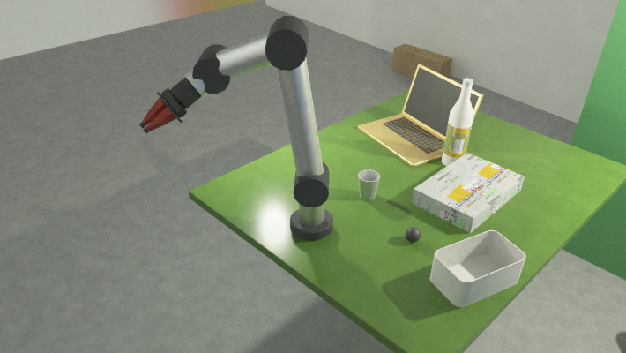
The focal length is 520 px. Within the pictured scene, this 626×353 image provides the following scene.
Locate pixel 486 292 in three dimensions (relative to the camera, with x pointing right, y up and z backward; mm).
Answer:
(423, -282, -1244)

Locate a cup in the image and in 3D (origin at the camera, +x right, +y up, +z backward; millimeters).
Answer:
[368,184], at (166, -23, -1551)

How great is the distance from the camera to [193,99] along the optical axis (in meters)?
1.317

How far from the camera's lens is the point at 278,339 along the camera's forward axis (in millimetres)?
2096

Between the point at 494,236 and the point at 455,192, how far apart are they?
224mm

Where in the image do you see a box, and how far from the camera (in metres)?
(467, 191), 1.542 metres

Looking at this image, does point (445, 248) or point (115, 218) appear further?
point (115, 218)

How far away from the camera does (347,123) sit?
202.8 cm

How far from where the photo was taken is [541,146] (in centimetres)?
188.2

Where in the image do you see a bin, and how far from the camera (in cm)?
[475,265], 135.0 cm

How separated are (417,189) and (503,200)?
264 millimetres

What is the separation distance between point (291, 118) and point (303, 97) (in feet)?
0.208

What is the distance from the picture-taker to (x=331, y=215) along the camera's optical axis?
1479 mm

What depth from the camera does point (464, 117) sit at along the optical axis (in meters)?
1.656

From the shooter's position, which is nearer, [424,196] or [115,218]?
[424,196]

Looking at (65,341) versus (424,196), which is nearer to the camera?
(424,196)

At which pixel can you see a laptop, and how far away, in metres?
(421, 118), 1.994 metres

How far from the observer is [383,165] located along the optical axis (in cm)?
176.8

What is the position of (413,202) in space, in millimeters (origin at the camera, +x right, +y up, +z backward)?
(307, -80, -1579)

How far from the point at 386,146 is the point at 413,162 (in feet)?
0.449

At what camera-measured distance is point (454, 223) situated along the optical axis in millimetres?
1492
